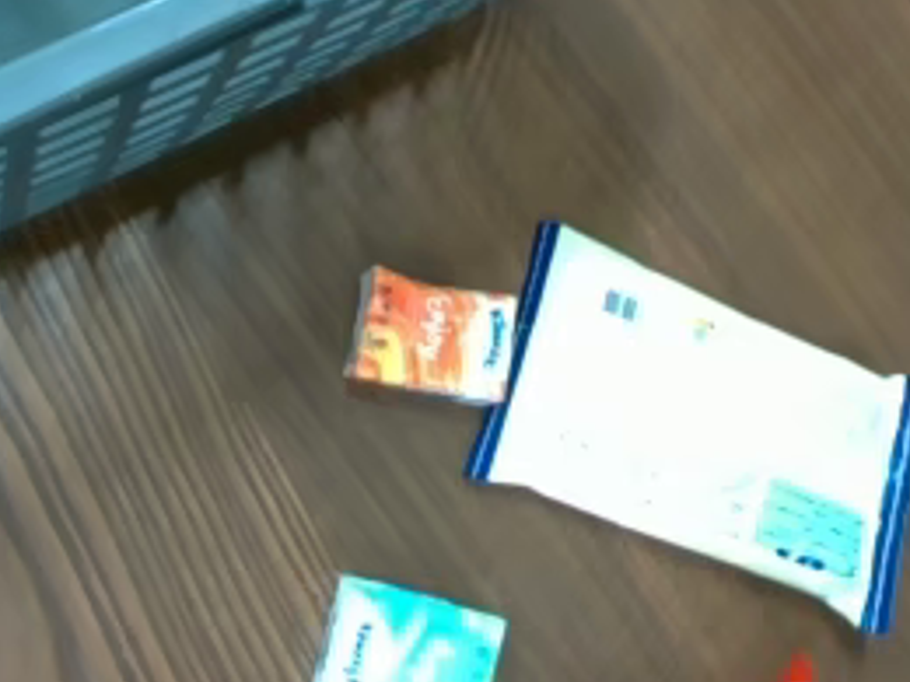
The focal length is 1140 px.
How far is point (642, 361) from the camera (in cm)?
56.9
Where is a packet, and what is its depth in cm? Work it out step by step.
Position in the image: (691, 424)
Endpoints: (670, 541), (755, 323)
Apparent size = √((755 − 670)² + (541 − 323)²) = 234 px
Actual size ≈ 12.0 cm
Distance = focal length × actual size / apparent size = 1140 × 12.0 / 234 = 58.5 cm
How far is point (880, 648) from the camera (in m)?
0.59
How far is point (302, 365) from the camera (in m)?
0.54
